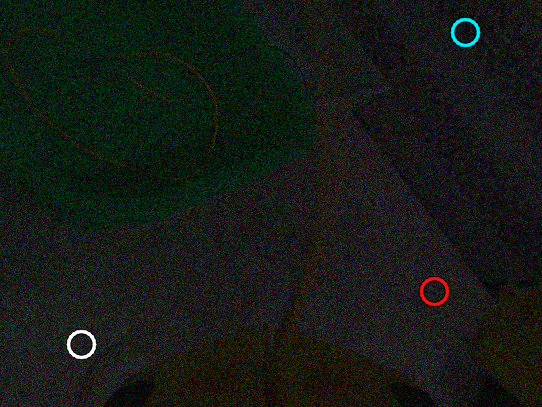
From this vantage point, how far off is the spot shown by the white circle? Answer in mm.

236

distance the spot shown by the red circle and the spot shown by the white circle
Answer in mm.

435

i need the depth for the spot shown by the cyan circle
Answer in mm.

542

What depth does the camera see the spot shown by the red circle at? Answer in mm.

491

